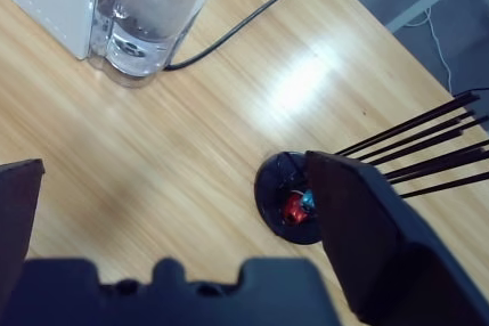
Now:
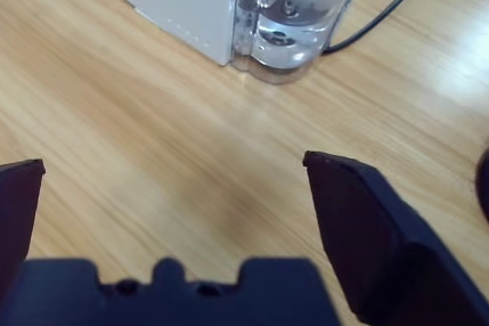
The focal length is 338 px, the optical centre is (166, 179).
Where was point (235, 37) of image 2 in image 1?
[92, 37]
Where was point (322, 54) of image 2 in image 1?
[164, 69]
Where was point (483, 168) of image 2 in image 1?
[260, 174]
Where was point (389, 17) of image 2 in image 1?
[215, 51]
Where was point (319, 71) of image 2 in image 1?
[161, 83]
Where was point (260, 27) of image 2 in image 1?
[115, 35]
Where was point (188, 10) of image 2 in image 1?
[50, 0]
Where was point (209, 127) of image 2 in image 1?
[60, 114]
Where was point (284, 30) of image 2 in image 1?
[135, 42]
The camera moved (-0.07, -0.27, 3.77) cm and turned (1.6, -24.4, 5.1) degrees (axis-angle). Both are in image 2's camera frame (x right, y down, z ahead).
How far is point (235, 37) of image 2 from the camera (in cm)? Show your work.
Same point in image 1: (92, 37)
Lens distortion: small
With the camera's turn undone = (92, 37) rotated by (-1.6, 24.4, -5.1) degrees = (226, 50)
Parallax in y = 50 - 37 = 13 px
Pixels from centre = 50 - 179 = -129 px
Depth = (focal length · move down - pixels from centre · move ahead) / parallax = (338 · (-0.27) - (-129) · 3.77) / 13 = (-91.26 - (-486.33)) / 13 = 395.07 / 13 = 30.4 cm
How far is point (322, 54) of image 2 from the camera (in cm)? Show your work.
Same point in image 1: (164, 69)
Lens distortion: small
With the camera's turn undone = (164, 69) rotated by (-1.6, 24.4, -5.1) degrees = (305, 64)
Parallax in x = 305 - 322 = -17 px
Pixels from centre = 305 - 166 = 139 px
Depth = (focal length · move right - pixels from centre · move ahead) / parallax = (338 · (-0.07) - 139 · 3.77) / (-17) = (-23.66 - 524.03) / (-17) = -547.69 / (-17) = 32.2 cm
